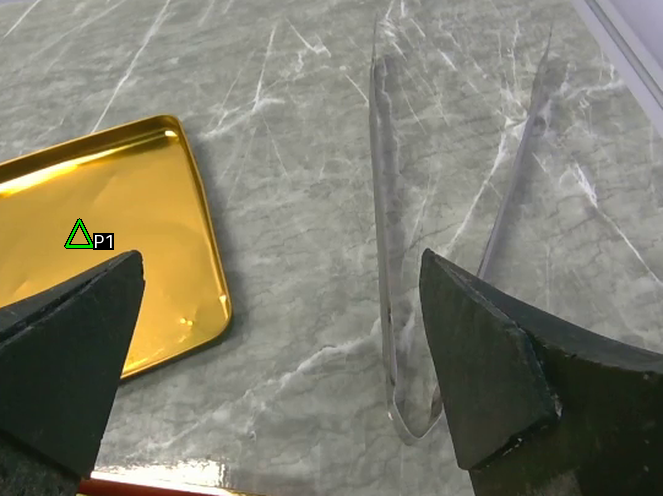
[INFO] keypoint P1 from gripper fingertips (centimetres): 20.2
